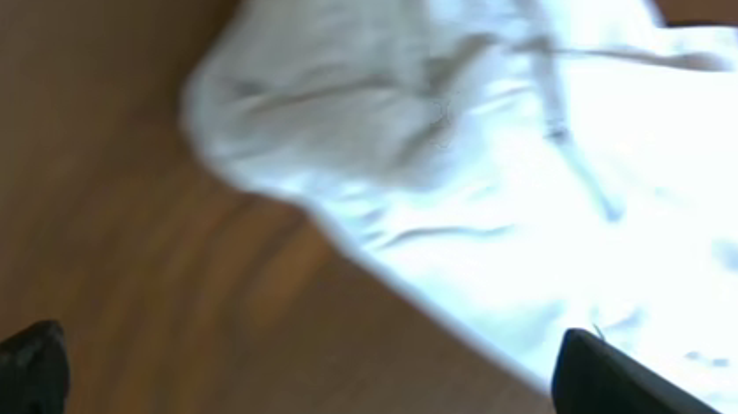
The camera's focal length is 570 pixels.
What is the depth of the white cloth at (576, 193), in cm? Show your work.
Physical size ≈ 14.4 cm
Edge pixels: (480, 348), (680, 29)
Size in pixels = √((680 − 480)² + (348 − 29)²) = 377 px
Distance = focal length × physical size ÷ size in pixels = 570 × 14.4 ÷ 377 = 21.8 cm
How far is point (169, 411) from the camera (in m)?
0.228
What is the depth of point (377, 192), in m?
0.213
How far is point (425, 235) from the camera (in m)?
0.215
